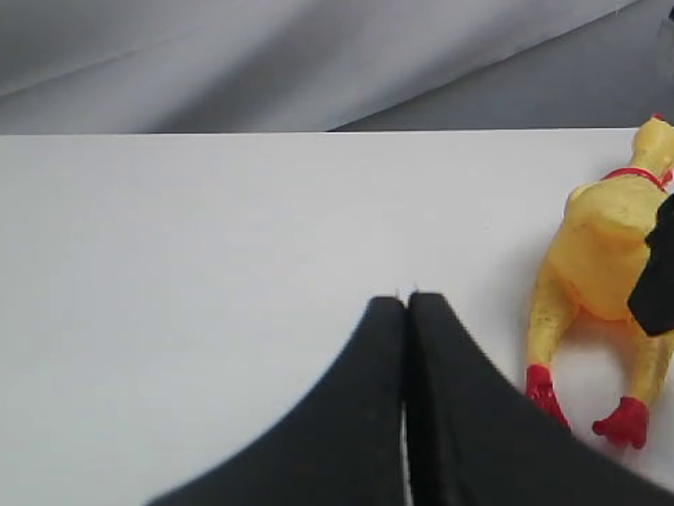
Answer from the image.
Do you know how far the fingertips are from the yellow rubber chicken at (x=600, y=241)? 26.7 centimeters.
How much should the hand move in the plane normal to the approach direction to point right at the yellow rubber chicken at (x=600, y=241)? 10.5 centimeters right; 8.2 centimeters down.
